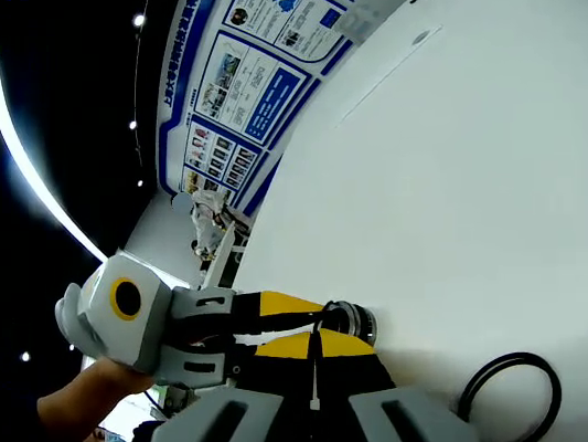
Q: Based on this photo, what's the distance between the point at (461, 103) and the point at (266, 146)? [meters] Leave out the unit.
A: 2.862
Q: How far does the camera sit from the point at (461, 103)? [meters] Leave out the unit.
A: 0.133
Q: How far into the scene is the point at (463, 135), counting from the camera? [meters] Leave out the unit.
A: 0.123
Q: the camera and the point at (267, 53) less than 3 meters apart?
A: yes
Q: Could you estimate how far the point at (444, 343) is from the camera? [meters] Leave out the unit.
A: 0.082
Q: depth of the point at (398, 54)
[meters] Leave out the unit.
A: 0.302
